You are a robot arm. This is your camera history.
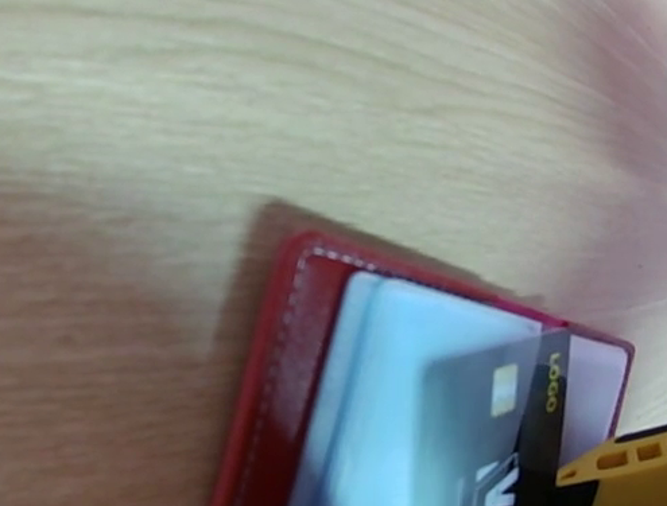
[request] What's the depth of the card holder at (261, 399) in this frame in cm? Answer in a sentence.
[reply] It's roughly 8.8 centimeters from the lens.
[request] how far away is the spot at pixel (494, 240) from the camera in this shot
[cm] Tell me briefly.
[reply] 13.0 centimeters or so.
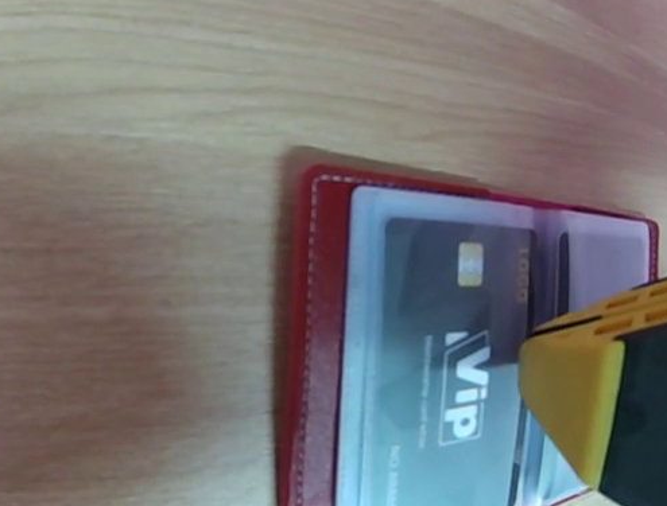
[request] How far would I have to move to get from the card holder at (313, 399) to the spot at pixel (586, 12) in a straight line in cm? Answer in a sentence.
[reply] I get 17.6 centimeters.
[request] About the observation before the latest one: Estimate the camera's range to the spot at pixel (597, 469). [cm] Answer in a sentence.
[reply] The depth is 13.9 centimeters.
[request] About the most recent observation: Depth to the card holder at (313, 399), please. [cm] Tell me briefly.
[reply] Looks like 12.8 centimeters.
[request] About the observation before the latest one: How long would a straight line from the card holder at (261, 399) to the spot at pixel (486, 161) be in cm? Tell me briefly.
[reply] Roughly 7.4 centimeters in a straight line.
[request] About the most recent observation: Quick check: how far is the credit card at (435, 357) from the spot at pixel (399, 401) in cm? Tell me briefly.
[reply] Around 1.5 centimeters, point to point.
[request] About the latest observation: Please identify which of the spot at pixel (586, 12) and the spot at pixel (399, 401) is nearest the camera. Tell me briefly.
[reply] The spot at pixel (399, 401), by the look of it.
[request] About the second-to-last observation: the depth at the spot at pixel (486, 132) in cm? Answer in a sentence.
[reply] That's 12.5 centimeters.
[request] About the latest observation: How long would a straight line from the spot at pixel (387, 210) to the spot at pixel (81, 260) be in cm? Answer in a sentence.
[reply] They're about 7.0 centimeters apart.
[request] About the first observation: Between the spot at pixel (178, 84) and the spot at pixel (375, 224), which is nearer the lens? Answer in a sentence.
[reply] The spot at pixel (178, 84) sits closer.
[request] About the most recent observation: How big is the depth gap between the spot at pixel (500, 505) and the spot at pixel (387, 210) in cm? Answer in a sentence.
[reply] That's about 2.0 centimeters.
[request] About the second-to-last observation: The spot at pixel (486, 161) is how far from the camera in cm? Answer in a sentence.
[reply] I'd estimate 12.5 centimeters.
